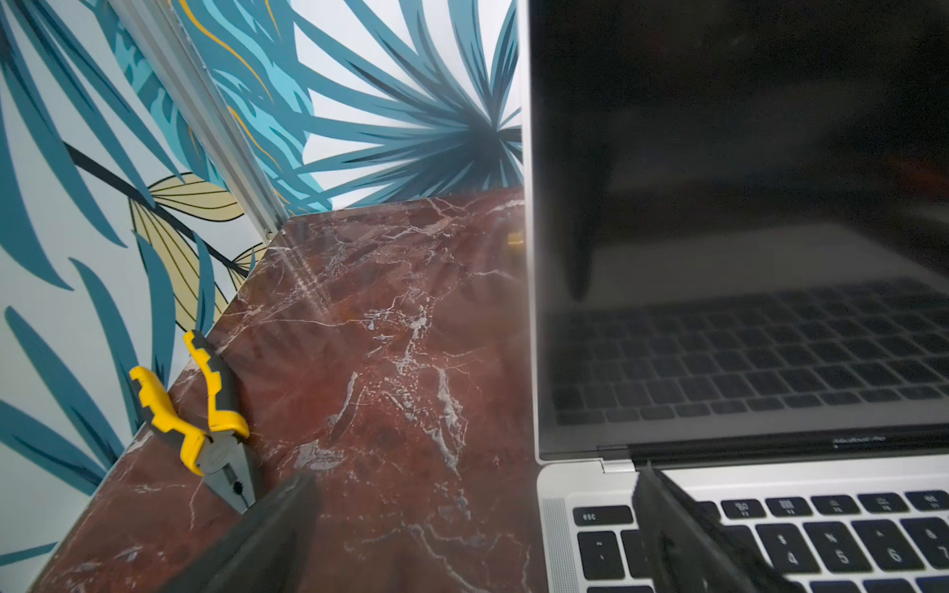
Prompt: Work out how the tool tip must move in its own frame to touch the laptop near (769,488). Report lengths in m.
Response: The fingertips need to go 0.138m right, 0.057m down and 0.037m forward.

